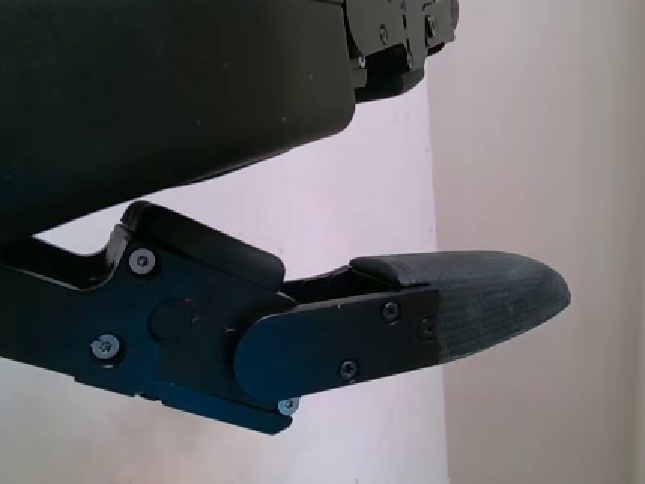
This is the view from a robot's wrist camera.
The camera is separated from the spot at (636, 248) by 0.553 m.
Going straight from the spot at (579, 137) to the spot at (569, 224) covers 0.082 m.
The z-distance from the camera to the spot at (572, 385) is 0.610 m.
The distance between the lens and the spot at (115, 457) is 0.218 m.
